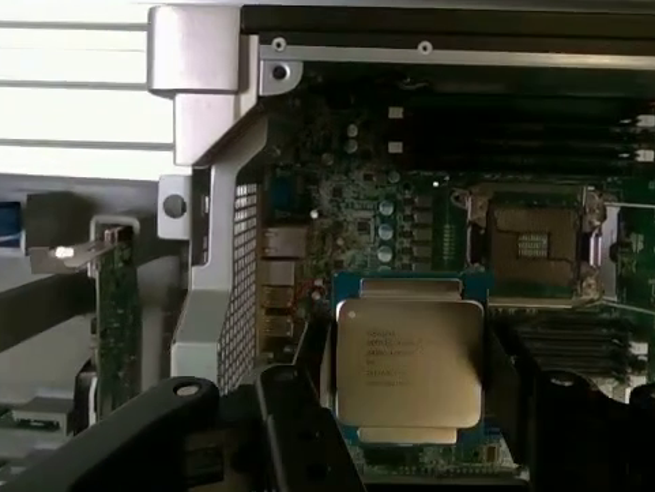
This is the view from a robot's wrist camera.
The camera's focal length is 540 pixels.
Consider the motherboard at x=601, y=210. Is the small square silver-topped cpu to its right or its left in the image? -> left
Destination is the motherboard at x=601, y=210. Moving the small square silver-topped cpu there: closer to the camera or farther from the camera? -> farther
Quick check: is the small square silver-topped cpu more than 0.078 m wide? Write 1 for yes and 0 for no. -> 0
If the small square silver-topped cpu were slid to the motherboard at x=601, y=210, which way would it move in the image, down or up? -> up
